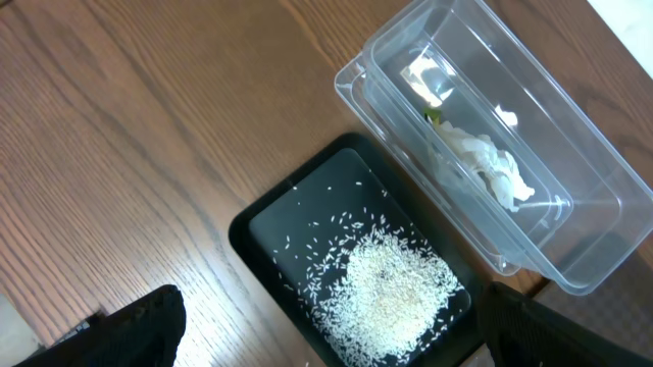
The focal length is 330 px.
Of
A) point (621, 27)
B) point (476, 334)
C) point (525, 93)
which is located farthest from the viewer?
point (621, 27)

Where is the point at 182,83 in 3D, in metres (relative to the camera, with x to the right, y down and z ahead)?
(-0.177, -0.121, 0.396)

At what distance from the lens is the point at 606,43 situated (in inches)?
18.14

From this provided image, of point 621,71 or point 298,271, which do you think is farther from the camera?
point 621,71

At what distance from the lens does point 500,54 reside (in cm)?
35.5

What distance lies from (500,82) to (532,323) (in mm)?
375

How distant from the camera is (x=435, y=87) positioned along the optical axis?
1.378ft

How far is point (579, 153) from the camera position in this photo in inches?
14.20

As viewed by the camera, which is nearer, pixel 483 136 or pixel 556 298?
pixel 483 136

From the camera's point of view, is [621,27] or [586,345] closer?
[586,345]

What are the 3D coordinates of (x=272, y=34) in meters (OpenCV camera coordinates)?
(-0.070, -0.188, 0.413)

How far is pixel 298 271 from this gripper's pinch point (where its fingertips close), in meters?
0.299

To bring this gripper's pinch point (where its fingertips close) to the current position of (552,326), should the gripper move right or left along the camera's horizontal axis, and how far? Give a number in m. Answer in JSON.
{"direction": "right", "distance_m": 0.047}

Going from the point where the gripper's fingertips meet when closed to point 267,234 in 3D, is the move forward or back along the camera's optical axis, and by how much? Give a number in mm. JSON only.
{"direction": "forward", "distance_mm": 290}

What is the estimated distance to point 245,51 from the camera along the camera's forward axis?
1.335 ft

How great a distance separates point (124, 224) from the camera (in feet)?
1.225

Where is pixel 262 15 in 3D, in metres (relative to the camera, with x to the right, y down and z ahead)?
(-0.084, -0.212, 0.414)

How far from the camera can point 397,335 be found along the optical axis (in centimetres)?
38.6

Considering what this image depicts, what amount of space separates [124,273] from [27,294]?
10.2 centimetres

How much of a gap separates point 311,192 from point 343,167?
48 mm

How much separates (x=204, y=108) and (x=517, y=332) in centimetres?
39.2

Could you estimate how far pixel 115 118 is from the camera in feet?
1.260

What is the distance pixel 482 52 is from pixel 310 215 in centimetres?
27.0

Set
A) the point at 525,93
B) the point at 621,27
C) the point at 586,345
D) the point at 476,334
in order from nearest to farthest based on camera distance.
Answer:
the point at 586,345 → the point at 525,93 → the point at 476,334 → the point at 621,27

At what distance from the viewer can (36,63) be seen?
0.382 m

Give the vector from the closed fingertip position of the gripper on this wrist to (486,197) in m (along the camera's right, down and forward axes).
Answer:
(0.151, -0.021, 0.220)

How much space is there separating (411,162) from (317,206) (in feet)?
0.419
